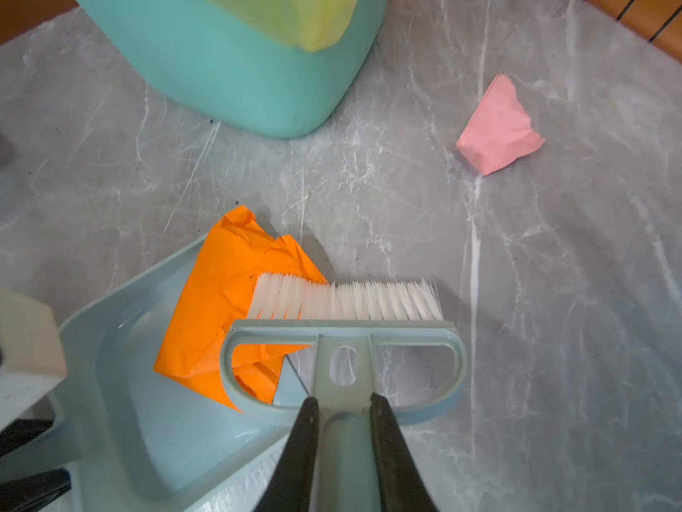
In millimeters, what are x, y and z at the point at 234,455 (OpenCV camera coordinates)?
(-60, 105, 167)

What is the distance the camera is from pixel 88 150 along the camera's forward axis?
235mm

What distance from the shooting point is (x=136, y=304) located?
7.68 inches

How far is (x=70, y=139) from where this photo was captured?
0.785 ft

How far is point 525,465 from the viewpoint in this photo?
0.16 meters

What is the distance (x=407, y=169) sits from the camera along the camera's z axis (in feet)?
0.70

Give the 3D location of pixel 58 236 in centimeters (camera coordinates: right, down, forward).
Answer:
(-20.7, -1.4, 21.4)

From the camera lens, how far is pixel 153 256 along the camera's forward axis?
0.20 metres

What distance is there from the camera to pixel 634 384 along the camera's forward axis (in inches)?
6.50

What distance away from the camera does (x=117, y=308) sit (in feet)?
0.64

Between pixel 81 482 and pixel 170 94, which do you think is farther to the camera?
pixel 170 94

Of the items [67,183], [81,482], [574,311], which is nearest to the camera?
[81,482]

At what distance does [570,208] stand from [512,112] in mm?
81

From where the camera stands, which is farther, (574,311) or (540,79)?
(540,79)

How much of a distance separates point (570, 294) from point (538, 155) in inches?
3.84

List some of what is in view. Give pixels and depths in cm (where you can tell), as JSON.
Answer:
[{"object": "pink scrap", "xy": [498, 128], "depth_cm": 21.5}, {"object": "brush", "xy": [344, 330]}]

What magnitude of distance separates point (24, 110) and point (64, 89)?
3.7 cm

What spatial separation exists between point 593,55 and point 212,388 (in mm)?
374
